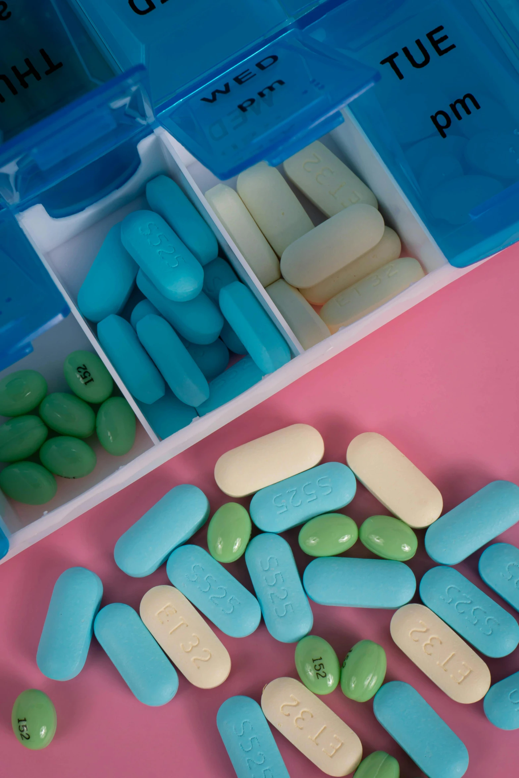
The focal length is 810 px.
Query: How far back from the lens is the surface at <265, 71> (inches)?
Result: About 4.4 inches.
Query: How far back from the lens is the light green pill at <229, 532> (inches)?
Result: About 5.1 inches.
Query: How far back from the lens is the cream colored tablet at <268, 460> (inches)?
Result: About 5.1 inches.
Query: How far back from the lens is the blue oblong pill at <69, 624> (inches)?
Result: About 5.0 inches.
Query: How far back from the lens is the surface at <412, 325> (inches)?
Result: About 5.5 inches.
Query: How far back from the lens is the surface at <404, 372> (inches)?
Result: About 5.5 inches.
